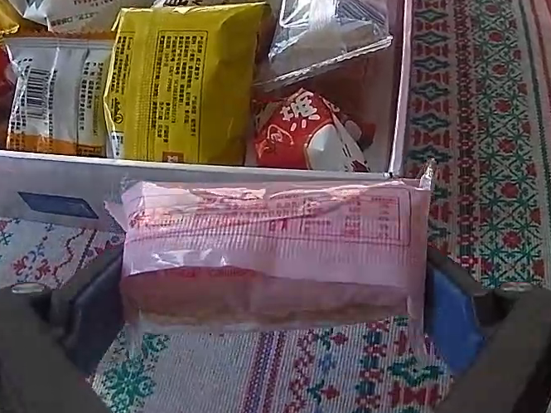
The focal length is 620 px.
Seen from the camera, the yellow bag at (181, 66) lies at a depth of 20.8 centimetres.
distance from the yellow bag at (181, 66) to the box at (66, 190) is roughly 6.1 centimetres
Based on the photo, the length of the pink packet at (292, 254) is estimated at 6.2 centimetres.
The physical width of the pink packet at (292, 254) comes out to 3.0 centimetres.
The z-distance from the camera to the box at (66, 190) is 21.3 centimetres.
